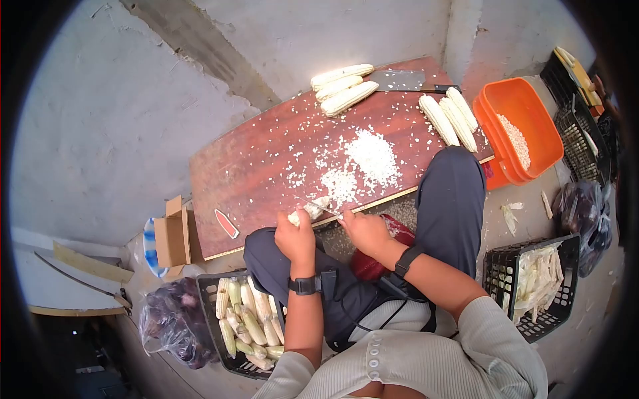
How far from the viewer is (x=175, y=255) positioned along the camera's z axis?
30.54 inches

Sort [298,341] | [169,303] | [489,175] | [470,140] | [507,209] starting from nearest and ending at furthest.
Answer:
[298,341]
[470,140]
[489,175]
[507,209]
[169,303]

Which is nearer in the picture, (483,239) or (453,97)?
(453,97)

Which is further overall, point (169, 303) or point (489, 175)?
point (169, 303)

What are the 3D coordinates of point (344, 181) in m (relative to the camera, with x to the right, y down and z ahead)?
(0.062, -0.049, 0.515)

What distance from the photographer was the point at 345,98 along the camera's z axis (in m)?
0.506

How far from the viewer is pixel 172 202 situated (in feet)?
2.689

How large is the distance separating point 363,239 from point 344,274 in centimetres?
14.9

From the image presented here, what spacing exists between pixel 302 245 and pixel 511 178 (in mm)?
620

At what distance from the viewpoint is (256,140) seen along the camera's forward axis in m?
0.596

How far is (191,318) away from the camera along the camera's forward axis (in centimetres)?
68.6

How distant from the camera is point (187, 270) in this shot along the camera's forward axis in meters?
0.961

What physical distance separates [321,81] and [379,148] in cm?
26.3

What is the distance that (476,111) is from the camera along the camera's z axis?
433mm

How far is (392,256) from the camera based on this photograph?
363 mm

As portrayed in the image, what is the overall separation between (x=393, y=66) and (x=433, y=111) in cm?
21.6

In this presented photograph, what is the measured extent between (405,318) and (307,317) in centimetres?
19.3

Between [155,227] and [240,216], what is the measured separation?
2.082 feet

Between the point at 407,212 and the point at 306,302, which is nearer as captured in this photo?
the point at 306,302

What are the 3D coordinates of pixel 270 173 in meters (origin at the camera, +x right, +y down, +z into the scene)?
(-0.141, -0.078, 0.568)

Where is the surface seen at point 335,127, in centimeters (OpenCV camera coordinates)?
(4.3, -20.5, 54.2)

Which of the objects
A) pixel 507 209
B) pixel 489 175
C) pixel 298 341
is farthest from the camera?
pixel 507 209

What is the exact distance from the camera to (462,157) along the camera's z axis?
13.12 inches
